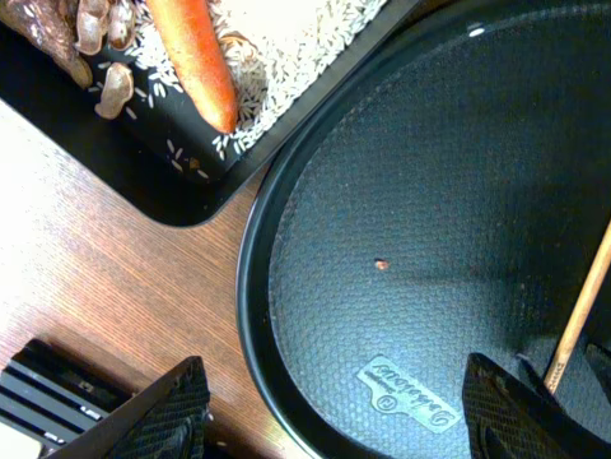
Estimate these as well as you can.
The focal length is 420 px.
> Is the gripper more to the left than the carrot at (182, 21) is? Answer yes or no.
No.
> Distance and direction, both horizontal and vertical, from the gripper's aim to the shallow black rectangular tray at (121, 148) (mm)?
Left 110 millimetres, up 17 millimetres.
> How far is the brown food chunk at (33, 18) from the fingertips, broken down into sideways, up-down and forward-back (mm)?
Left 140 millimetres, up 77 millimetres, forward 140 millimetres.
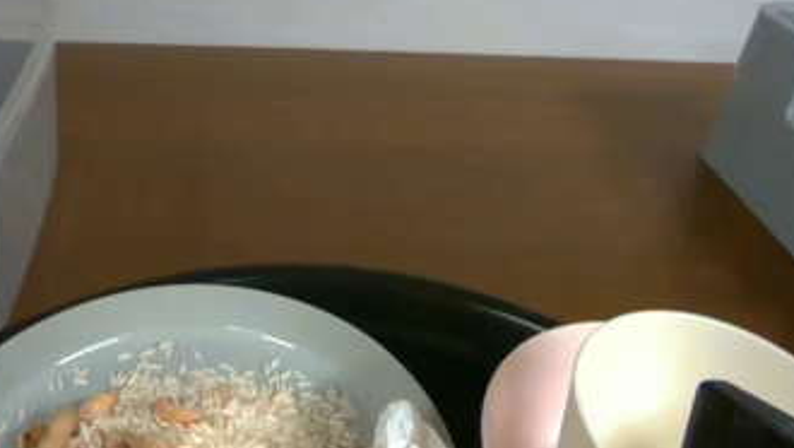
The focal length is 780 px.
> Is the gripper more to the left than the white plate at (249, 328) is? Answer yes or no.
No.
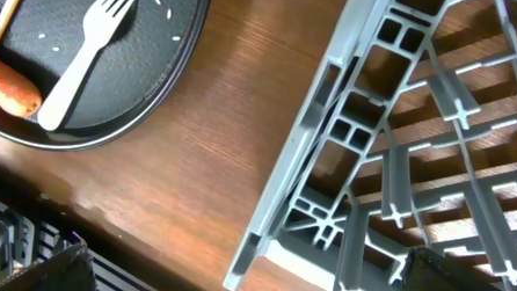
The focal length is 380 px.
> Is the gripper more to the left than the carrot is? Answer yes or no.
No.
